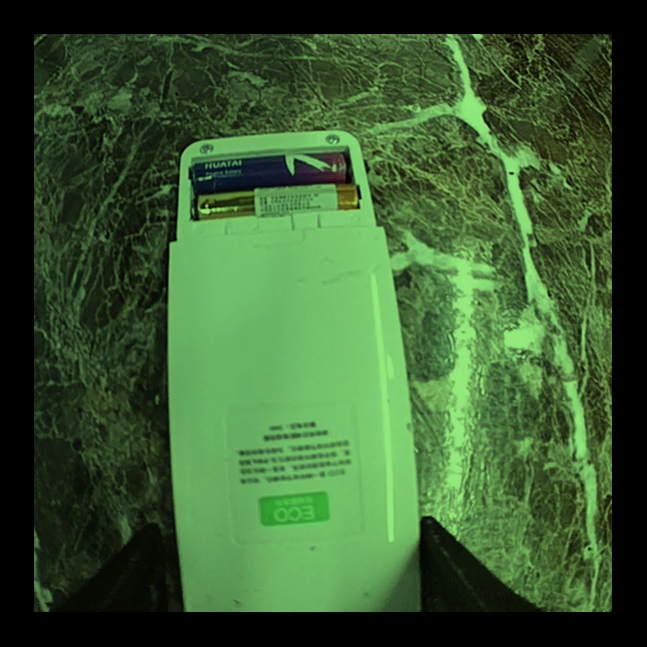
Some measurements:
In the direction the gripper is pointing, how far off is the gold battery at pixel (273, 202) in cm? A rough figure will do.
5 centimetres
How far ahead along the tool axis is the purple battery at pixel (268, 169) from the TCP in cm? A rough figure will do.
5 centimetres
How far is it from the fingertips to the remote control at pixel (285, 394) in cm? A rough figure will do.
4 centimetres
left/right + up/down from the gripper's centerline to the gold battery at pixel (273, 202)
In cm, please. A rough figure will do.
0 centimetres to the left and 7 centimetres up
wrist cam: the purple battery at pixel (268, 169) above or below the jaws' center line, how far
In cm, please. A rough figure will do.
8 centimetres up
